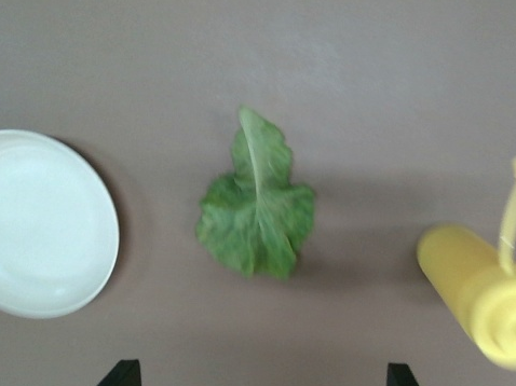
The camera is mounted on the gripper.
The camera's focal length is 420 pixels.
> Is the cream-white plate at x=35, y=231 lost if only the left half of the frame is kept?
No
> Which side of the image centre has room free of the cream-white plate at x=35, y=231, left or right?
Right
